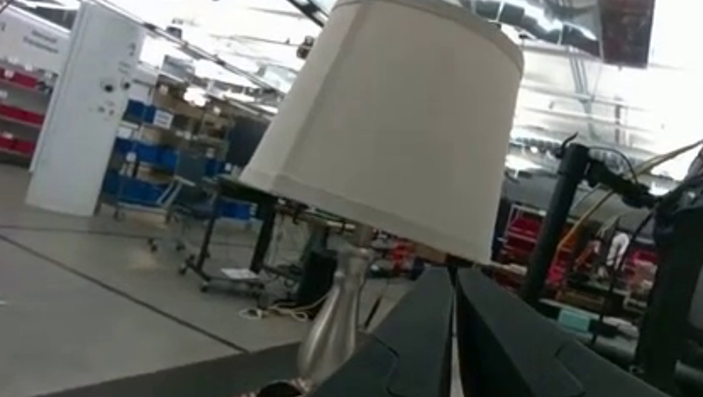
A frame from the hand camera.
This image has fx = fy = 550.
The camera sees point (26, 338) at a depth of 277 centimetres.
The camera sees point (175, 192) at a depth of 547 centimetres.
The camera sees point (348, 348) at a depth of 55 centimetres.
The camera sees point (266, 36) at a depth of 526 centimetres.
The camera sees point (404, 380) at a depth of 6 centimetres.
